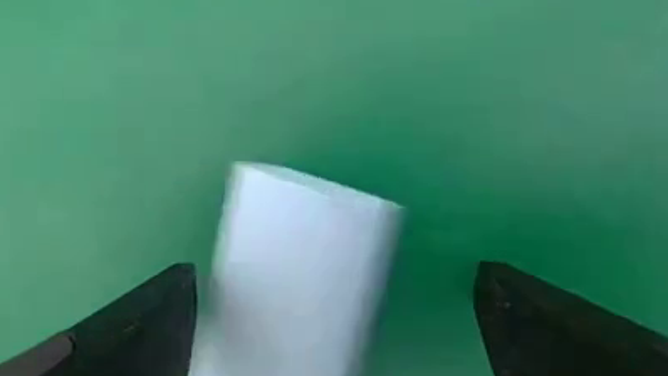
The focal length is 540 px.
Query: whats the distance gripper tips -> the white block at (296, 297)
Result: Roughly 1.4 centimetres
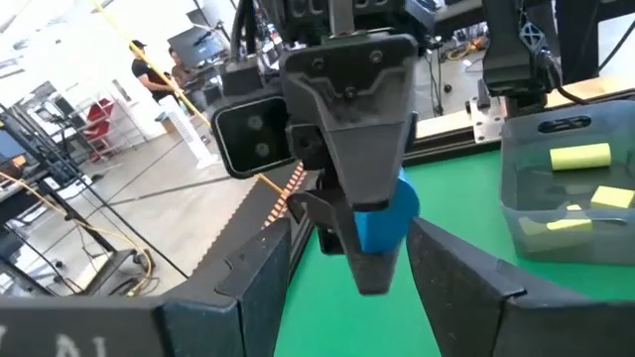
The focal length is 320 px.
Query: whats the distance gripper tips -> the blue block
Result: Roughly 2.6 centimetres
